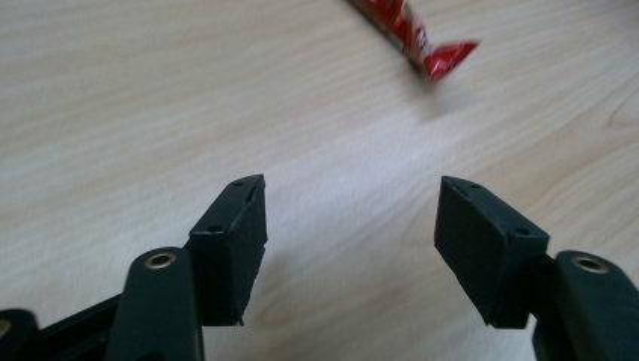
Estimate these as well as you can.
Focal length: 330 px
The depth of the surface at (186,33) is 18.1 centimeters.
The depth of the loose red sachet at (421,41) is 16.2 centimeters.
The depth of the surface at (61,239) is 11.7 centimeters.
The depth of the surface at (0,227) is 11.9 centimeters.
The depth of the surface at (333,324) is 10.8 centimeters.
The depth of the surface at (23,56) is 16.5 centimeters.
